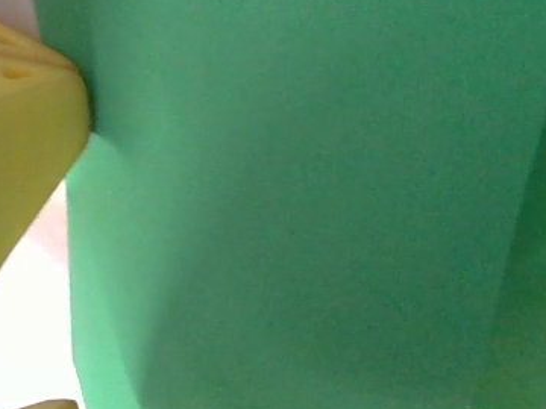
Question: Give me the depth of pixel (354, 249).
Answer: The picture puts pixel (354, 249) at a depth of 0.093 m.

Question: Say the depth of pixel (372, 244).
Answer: Pixel (372, 244) lies at roughly 0.091 m from the camera.

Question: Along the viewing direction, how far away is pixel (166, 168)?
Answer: In camera coordinates, pixel (166, 168) has a depth of 0.109 m.

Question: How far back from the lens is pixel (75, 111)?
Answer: The depth of pixel (75, 111) is 0.105 m.

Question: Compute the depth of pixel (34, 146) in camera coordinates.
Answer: The distance between the lens and pixel (34, 146) is 0.096 m.

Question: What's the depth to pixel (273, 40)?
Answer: Pixel (273, 40) lies at roughly 0.088 m from the camera.

